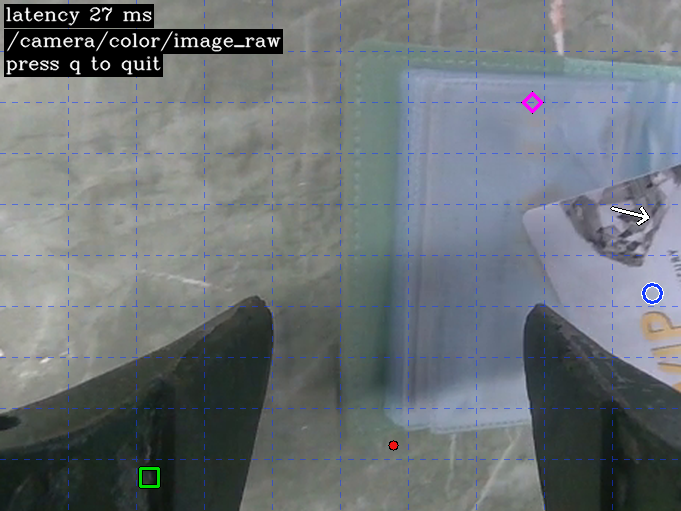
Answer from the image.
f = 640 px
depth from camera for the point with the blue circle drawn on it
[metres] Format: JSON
{"result_m": 0.150}
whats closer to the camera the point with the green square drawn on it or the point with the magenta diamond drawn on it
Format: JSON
{"result": "point with the green square drawn on it"}
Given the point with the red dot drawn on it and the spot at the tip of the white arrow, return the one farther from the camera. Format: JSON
{"result": "point with the red dot drawn on it"}
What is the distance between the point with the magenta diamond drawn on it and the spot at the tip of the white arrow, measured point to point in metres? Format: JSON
{"result_m": 0.045}
